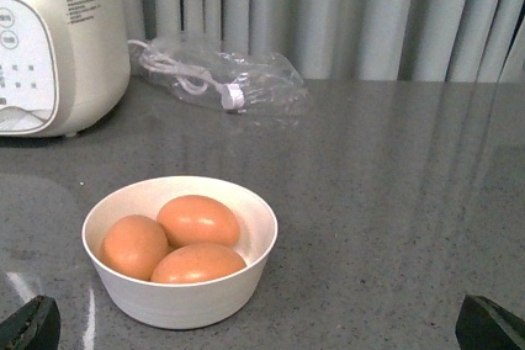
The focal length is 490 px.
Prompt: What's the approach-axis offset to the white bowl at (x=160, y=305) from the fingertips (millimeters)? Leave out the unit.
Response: 125

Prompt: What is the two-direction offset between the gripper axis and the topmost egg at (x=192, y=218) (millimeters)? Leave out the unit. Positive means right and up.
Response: -19, -102

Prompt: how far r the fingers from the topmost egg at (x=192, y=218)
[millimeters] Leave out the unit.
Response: 223

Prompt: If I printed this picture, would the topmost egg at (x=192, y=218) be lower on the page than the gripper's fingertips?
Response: no

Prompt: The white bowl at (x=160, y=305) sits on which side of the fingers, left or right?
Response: left

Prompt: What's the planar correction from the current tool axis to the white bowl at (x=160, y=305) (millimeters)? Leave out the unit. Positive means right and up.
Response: -35, -112

